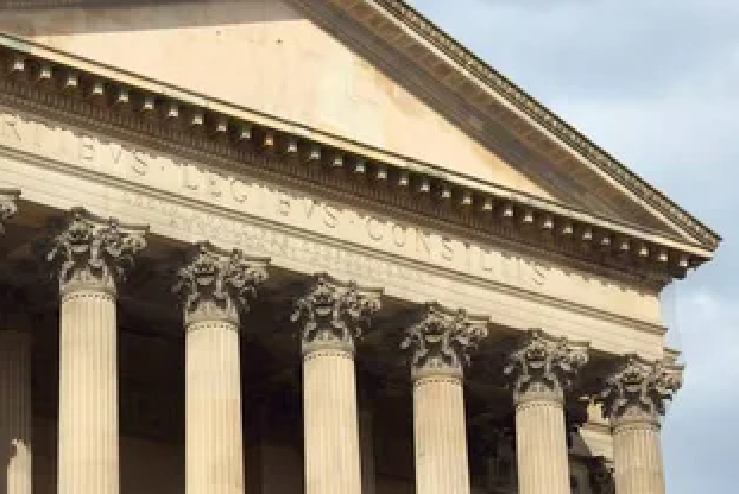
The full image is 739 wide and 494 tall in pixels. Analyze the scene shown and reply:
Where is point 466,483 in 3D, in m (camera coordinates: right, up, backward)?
(1.68, -4.08, -36.15)

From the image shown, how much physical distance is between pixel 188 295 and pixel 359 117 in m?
5.39

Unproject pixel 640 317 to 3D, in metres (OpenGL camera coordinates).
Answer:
(5.14, -1.34, -40.20)

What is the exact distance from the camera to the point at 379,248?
119 feet

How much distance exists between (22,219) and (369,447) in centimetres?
1005

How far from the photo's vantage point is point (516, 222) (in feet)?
125

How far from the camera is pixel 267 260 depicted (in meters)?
34.3

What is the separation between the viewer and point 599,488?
144 feet

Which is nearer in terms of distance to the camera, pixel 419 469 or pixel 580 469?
pixel 419 469

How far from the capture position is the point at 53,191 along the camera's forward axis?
105 feet

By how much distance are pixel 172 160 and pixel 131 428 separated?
20.2 feet

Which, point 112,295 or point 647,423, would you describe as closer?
point 112,295

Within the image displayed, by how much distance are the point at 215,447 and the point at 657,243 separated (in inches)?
446

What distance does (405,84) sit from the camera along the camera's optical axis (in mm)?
38126

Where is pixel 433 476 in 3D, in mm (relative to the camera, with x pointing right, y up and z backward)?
(1104, -3942, -36025)

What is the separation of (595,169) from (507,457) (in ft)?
21.9

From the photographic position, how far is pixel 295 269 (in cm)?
3478

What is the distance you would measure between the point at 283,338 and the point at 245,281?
3.48 m

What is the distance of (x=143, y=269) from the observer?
1352 inches

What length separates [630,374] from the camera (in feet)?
129

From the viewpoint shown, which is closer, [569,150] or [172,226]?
[172,226]
